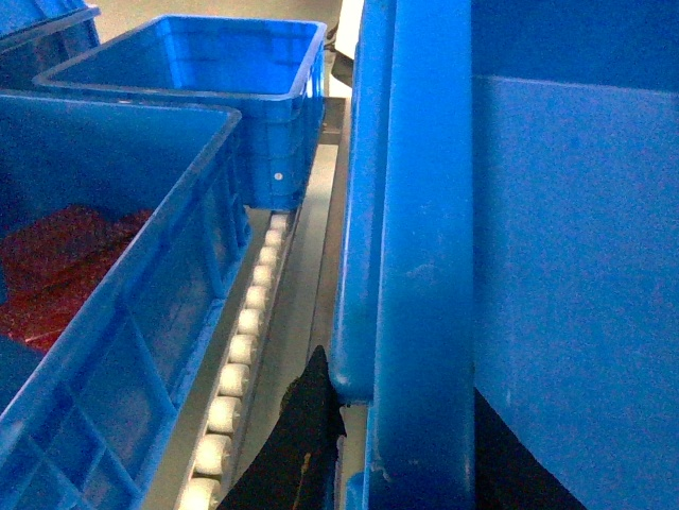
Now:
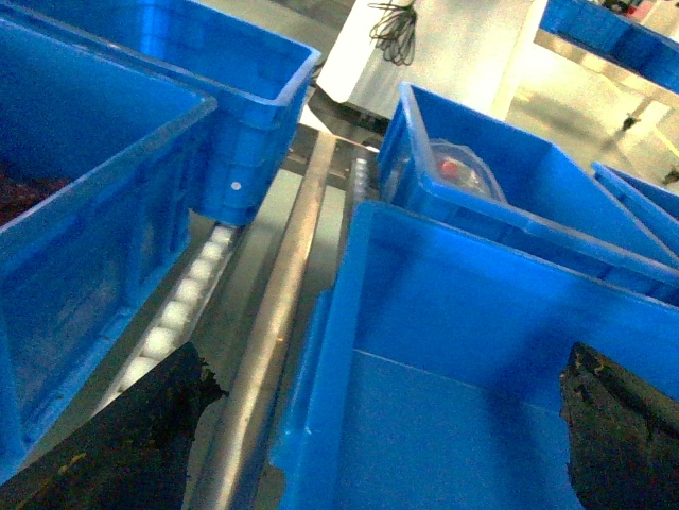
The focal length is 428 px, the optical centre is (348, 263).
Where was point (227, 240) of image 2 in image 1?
[284, 224]
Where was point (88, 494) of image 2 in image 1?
on the gripper
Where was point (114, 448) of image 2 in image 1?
on the gripper
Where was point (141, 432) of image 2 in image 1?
on the gripper
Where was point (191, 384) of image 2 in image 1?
on the gripper
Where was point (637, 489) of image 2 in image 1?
on the gripper
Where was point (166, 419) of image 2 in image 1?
on the gripper
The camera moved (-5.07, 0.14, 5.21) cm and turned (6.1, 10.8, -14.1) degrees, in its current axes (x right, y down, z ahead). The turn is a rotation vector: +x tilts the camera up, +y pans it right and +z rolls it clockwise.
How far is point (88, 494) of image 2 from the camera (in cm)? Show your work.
Match in image 1: it moves with the camera, so can't triangulate
Estimated depth ≈ 6.1 cm
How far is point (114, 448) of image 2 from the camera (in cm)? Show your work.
Match in image 1: it moves with the camera, so can't triangulate
Estimated depth ≈ 6.7 cm
